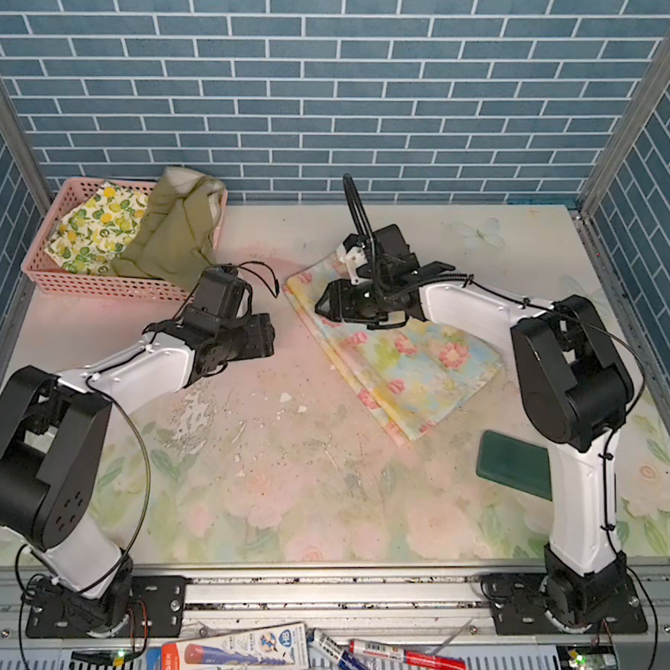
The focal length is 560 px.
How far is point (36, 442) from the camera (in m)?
0.901
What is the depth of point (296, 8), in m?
0.947
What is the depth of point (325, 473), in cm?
87.3
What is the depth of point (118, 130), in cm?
112.8
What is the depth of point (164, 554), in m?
0.798
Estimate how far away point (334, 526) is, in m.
0.823
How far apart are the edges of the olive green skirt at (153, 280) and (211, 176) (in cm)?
24.2
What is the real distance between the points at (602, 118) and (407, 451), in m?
0.757
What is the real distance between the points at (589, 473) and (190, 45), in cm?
87.3
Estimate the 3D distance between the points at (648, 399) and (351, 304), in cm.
53.5
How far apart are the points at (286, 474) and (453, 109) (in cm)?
73.3
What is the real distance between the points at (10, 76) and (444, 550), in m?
1.076
